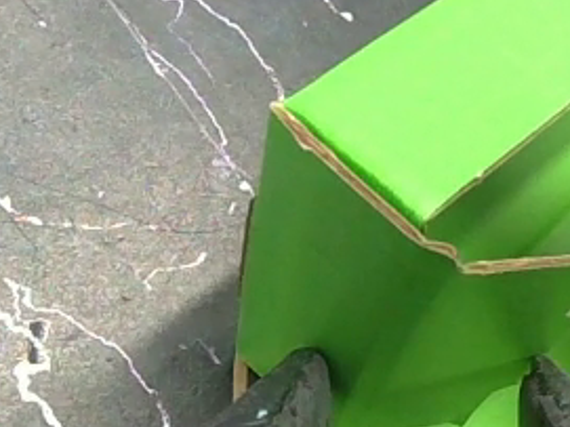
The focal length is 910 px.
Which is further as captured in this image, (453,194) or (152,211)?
(152,211)

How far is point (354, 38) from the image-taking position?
204 mm

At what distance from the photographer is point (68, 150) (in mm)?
178

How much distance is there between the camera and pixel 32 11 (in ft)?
0.606

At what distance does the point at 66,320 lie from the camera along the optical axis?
0.554 ft

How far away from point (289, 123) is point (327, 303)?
34 mm

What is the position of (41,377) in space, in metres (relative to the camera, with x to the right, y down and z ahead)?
(-0.041, 0.029, 0.165)

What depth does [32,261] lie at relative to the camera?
0.170 m

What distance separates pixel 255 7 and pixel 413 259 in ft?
0.345

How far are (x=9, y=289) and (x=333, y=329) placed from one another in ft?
0.207

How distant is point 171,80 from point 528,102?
9.4cm

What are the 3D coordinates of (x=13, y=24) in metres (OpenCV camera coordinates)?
(-0.050, -0.035, 0.183)

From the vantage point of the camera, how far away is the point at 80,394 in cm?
16.6

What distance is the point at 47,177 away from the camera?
17.6cm

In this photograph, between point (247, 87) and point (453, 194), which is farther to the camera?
point (247, 87)

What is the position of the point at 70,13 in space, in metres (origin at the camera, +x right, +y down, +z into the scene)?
(-0.040, -0.038, 0.187)

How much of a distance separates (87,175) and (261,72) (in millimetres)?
42

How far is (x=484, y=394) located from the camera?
0.563 feet

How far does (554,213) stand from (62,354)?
10.1cm

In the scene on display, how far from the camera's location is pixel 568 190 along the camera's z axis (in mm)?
189
